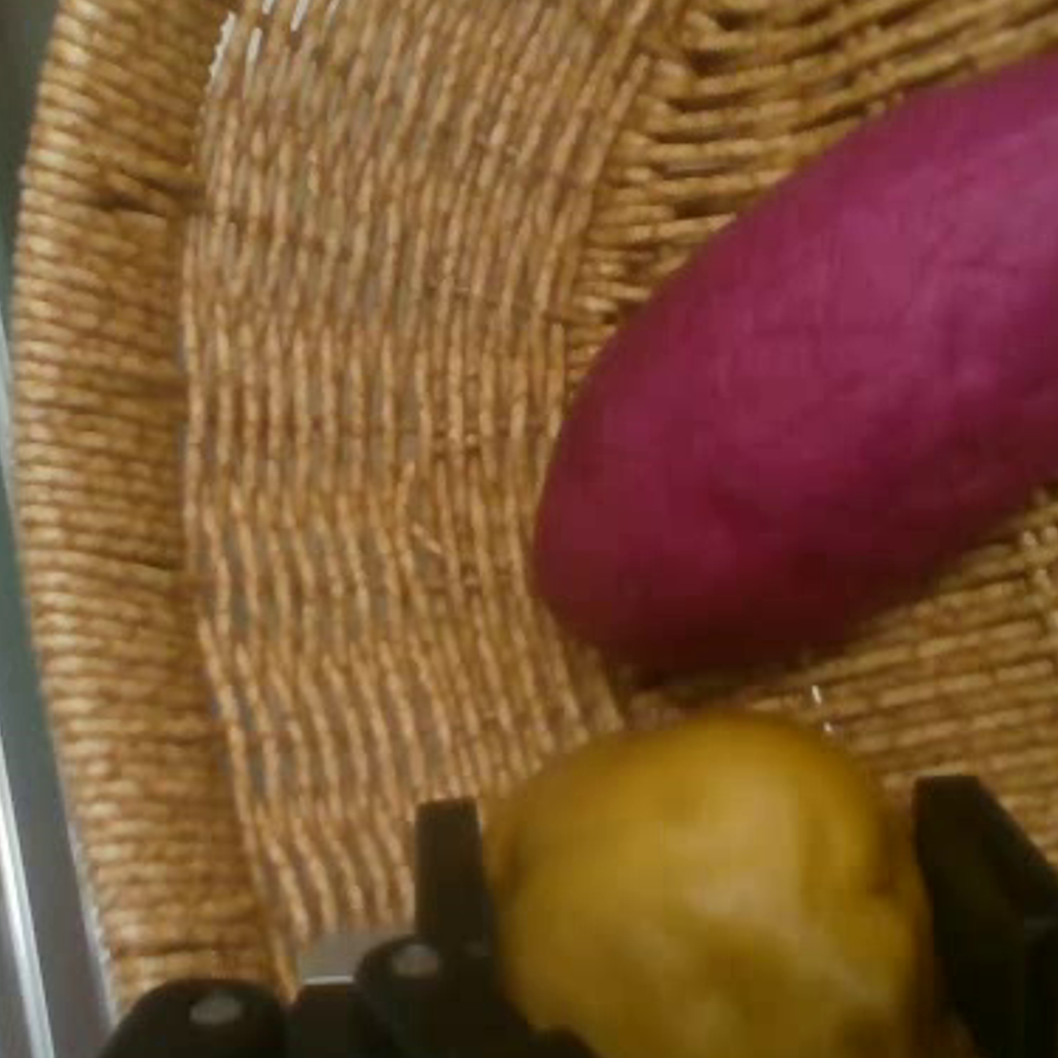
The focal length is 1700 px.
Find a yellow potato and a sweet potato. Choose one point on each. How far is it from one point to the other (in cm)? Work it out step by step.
Yellow potato: at (718, 949), depth ≈ 16.0 cm
Sweet potato: at (929, 342), depth ≈ 18.0 cm
Offset in the image plane ≈ 6.5 cm
Depth offset = 18.0 - 16.0 = 2.0 cm
Total distance = sqrt(offset in the image plane^2 + depth offset^2) = sqrt(6.5^2 + 2.0^2) = 6.8 cm
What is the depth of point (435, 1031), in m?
0.13
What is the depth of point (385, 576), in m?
0.24
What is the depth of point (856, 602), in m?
0.20
